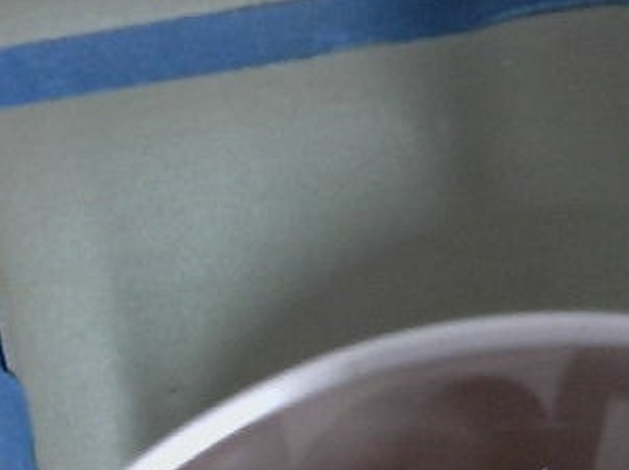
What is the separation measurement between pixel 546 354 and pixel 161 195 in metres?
0.07

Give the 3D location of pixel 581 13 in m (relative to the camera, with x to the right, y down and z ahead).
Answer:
(0.045, -0.037, 0.163)

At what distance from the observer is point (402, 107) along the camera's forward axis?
165 mm

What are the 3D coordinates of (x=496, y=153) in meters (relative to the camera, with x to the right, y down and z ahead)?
(0.031, -0.014, 0.165)

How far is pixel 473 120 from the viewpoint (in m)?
0.17

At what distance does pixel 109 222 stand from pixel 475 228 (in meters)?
0.06

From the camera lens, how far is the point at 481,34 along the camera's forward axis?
0.16 meters

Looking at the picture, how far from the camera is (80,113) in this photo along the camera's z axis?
168 millimetres

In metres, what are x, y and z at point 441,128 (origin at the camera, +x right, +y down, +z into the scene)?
(0.022, -0.018, 0.165)

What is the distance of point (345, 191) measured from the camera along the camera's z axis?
167 millimetres

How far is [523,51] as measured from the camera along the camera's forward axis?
0.537 feet

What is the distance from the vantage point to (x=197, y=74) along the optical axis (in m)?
0.17

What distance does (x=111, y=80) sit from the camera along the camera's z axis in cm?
16.7

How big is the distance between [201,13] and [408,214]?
0.05 metres

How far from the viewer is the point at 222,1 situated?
0.17 meters

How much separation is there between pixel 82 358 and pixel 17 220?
2.6 centimetres

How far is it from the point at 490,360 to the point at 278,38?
6.4 centimetres

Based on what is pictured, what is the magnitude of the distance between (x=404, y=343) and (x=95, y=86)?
68mm
